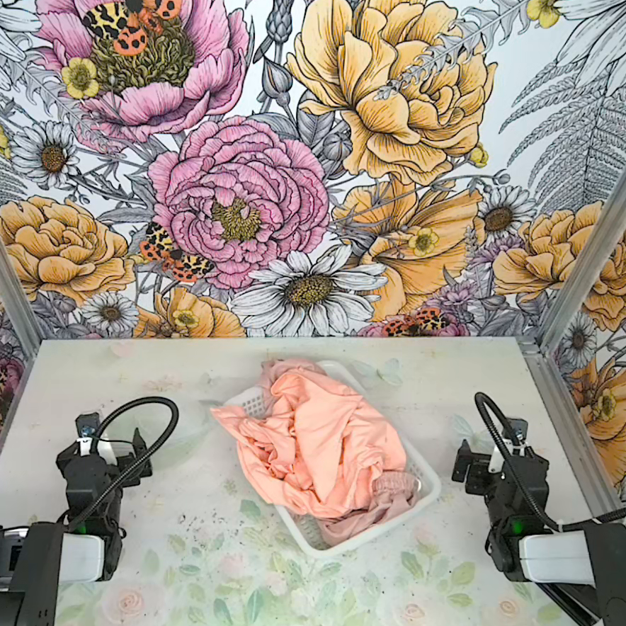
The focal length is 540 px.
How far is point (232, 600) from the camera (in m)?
0.87
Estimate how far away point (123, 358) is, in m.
1.24
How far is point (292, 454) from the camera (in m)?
0.91
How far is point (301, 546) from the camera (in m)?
0.81
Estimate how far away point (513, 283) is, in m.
1.16
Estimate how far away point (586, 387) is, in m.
1.14
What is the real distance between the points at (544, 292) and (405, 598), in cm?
74.3
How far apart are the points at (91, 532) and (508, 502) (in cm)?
58.3
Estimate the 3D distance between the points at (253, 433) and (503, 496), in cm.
39.7
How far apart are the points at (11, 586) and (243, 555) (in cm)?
48.7
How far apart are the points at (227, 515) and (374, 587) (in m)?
0.28
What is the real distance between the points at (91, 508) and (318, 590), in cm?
40.2
